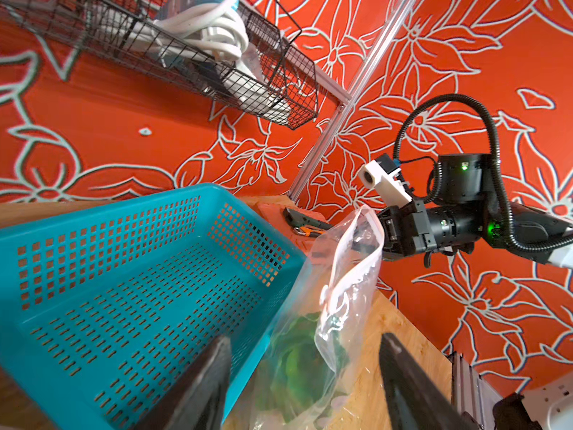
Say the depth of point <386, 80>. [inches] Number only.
29.4
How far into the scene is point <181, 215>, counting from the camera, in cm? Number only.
44.5
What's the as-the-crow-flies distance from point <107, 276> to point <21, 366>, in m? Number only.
0.187
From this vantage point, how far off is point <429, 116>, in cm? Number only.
68.4
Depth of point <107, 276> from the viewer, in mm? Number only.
358
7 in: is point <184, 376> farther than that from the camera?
no
